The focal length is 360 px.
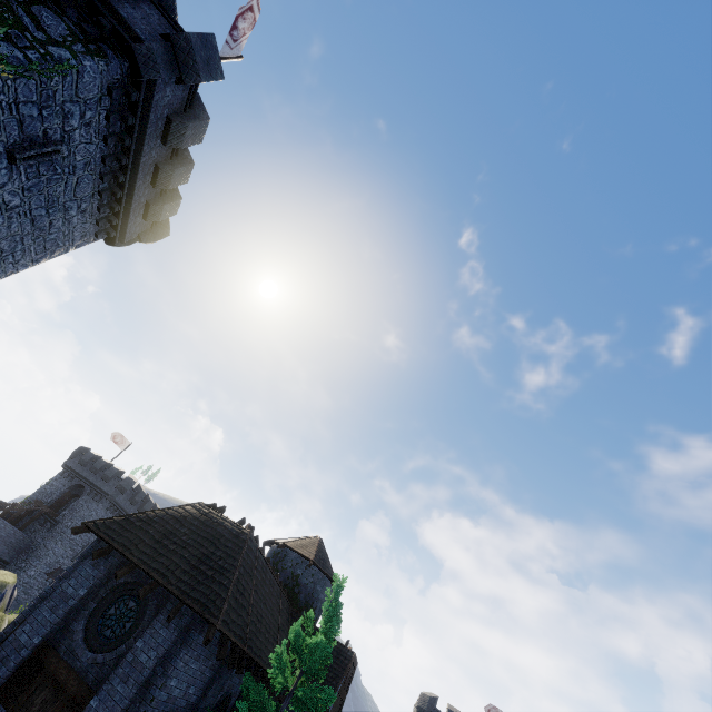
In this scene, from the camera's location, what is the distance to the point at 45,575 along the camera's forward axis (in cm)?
3934

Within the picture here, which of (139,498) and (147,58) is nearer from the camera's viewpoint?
(147,58)

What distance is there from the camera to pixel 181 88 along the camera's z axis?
43.5 ft

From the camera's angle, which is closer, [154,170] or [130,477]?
[154,170]

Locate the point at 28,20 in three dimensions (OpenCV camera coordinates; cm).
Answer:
(-912, -934, 991)

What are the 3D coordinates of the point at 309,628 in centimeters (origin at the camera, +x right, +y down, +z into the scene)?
(-185, 1092, 1429)

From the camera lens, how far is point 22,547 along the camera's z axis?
39.4m

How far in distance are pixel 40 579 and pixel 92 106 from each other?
49789mm

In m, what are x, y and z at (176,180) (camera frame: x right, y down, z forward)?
(-8.56, -8.34, 16.95)

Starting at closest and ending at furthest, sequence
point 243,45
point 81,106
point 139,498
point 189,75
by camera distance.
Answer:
point 81,106 < point 189,75 < point 243,45 < point 139,498

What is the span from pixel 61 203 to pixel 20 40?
5925mm

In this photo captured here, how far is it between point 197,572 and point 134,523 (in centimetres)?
375

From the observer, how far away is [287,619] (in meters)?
21.2

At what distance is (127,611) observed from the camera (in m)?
12.3

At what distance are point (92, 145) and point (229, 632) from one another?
1800cm

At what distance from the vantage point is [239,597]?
43.9 feet

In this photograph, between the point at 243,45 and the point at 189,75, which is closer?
the point at 189,75

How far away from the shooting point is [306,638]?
13.4 meters

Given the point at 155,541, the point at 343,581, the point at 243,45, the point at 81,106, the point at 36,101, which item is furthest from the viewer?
the point at 243,45

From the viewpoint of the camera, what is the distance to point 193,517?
50.7ft

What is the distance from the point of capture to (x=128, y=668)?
10.7 meters

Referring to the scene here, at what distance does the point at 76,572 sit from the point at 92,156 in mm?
15362

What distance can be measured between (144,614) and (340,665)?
14.0 m
